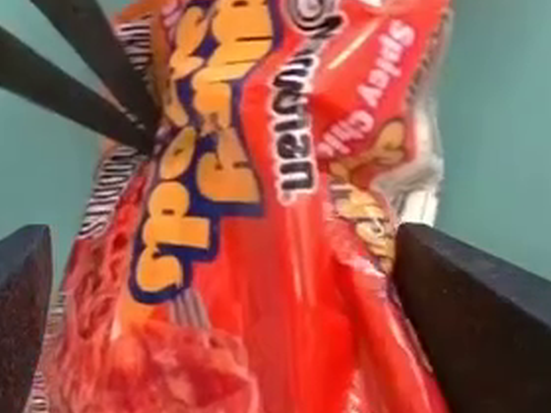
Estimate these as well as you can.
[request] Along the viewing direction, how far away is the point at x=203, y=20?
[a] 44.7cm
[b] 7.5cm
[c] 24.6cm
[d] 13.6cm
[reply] d
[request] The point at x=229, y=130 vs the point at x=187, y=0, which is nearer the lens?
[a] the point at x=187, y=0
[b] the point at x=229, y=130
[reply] b
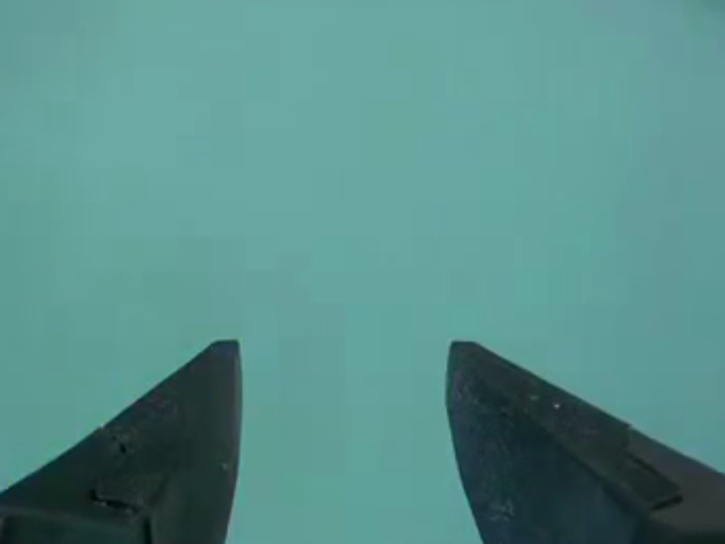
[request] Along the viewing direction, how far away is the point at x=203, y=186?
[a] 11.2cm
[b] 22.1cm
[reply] b
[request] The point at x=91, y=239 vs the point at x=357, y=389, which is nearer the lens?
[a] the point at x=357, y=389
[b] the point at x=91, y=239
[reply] b
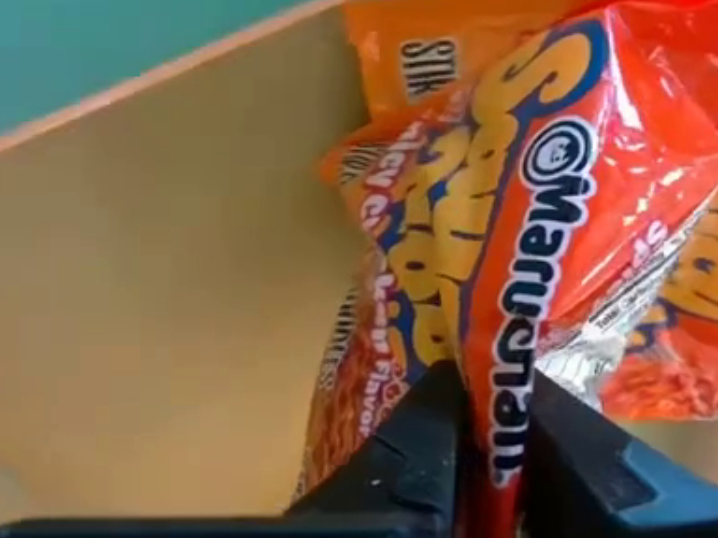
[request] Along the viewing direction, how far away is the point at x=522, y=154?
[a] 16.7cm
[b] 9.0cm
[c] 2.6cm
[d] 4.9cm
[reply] b
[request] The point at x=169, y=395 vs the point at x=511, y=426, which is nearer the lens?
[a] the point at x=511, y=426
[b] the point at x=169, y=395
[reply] a
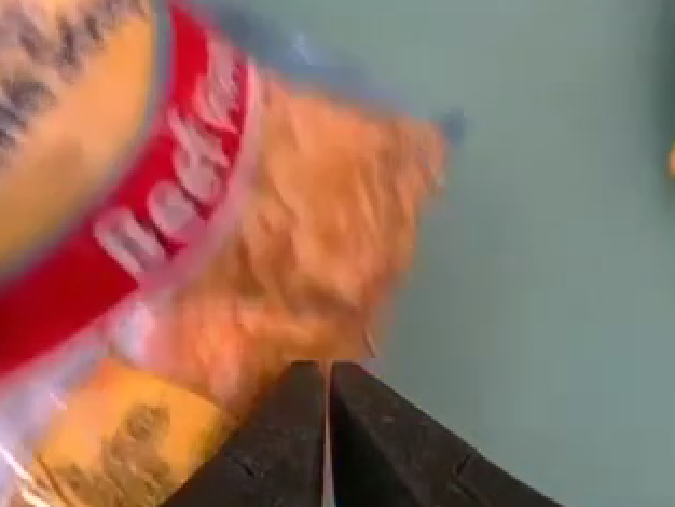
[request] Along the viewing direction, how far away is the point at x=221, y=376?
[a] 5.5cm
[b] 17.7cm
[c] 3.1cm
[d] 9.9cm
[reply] d
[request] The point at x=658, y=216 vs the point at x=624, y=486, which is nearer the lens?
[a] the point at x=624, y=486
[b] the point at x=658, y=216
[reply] a
